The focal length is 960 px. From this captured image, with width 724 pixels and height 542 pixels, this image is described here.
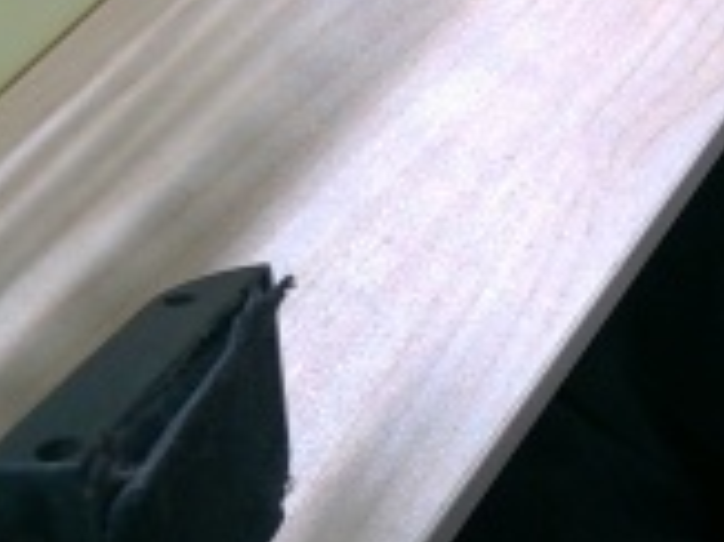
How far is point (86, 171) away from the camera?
14.7cm

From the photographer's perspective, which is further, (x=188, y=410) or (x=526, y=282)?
(x=526, y=282)

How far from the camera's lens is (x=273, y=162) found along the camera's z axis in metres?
0.145

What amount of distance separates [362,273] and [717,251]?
0.148 metres

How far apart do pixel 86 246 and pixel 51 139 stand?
1.9 cm

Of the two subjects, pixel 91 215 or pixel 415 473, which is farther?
pixel 91 215

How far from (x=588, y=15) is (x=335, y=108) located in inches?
1.72

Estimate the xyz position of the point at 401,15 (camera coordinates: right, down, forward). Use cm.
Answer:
(0.7, -4.1, 15.5)

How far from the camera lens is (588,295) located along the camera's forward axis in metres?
0.129

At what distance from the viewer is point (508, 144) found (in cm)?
14.2

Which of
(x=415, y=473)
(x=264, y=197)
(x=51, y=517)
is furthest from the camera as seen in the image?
(x=264, y=197)

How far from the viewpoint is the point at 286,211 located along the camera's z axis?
14.1 cm

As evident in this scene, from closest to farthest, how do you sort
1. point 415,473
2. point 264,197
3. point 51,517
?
point 51,517 < point 415,473 < point 264,197

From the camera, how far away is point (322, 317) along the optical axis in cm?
13.3

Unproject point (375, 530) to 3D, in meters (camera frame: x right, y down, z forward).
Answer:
(0.002, 0.032, 0.119)

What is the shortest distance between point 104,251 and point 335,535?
0.052 m

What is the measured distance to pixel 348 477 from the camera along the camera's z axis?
0.123 meters

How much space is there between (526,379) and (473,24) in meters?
0.060

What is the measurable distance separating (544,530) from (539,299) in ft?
0.345

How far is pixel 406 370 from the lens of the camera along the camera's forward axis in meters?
0.128

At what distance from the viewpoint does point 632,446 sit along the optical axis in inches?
9.74

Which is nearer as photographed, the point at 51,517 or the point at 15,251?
the point at 51,517

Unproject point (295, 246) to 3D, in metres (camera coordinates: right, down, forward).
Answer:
(-0.009, -0.003, 0.138)
